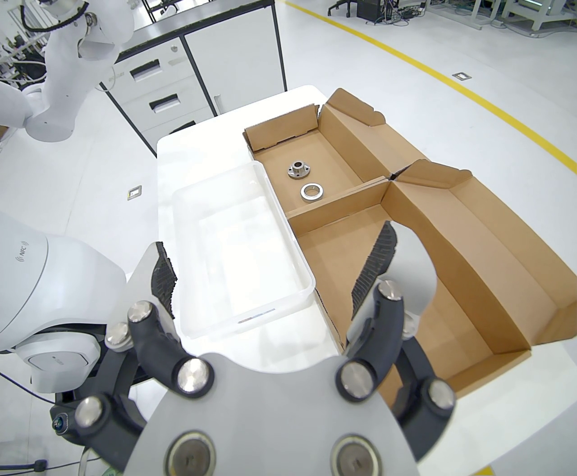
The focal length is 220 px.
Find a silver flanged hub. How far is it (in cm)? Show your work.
Position in the image: (299, 169)
Edges: (287, 170), (309, 170)
Apparent size = 309 - 287 = 22 px
True size ≈ 5.4 cm
Depth = focal length · true size / apparent size = 220 · 5.4 / 22 = 54.0 cm
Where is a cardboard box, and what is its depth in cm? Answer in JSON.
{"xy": [506, 296], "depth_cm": 26.9}
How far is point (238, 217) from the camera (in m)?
0.51
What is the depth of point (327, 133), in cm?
58.5
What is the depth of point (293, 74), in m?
2.34
